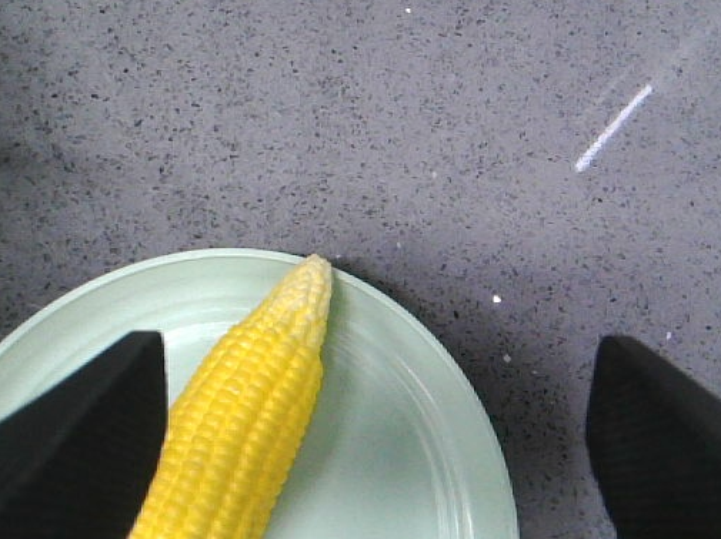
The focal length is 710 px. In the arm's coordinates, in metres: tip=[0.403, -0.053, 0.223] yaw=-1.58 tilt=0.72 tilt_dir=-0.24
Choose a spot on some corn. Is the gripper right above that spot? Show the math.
Corn: at (240, 415)
Where the gripper would land: (303, 417)
Offset right in the picture ≈ -0.020 m
Offset up in the picture ≈ 0.000 m
Picture right, in the arm's axes = (cos(yaw), sin(yaw)) = (cos(-1.58), sin(-1.58)) = (-0.009, -1.000)
Picture up, in the arm's axes = (-sin(yaw), cos(yaw)) = (1.000, -0.009)
Move = offset right × picture right + offset up × picture up = -0.020 × (-0.009, -1.000) + 0.000 × (1.000, -0.009) = (0.000, 0.020) m
Goal = tip + move = (0.403, -0.053) + (0.000, 0.020) = (0.403, -0.033) m
Distance to move = √(0.000² + 0.020²) = 0.02000 m
Lined up (within 0.02 m)? 0.02000 ≥ 0.02, so no
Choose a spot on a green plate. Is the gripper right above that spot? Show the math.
Green plate: at (396, 488)
Where the gripper would land: (303, 417)
Offset right in the picture ≈ 0.036 m
Offset up in the picture ≈ -0.023 m
Picture right, in the arm's axes = (cos(yaw), sin(yaw)) = (cos(-1.58), sin(-1.58)) = (-0.009, -1.000)
Picture up, in the arm's axes = (-sin(yaw), cos(yaw)) = (1.000, -0.009)
Move = offset right × picture right + offset up × picture up = 0.036 × (-0.009, -1.000) + (-0.023) × (1.000, -0.009) = (-0.023, -0.036) m
Goal = tip + move = (0.403, -0.053) + (-0.023, -0.036) = (0.380, -0.089) m
Distance to move = √((-0.023)² + (-0.036)²) = 0.043 m
Lined up (within 0.02 m)? 0.043 ≥ 0.02, so no
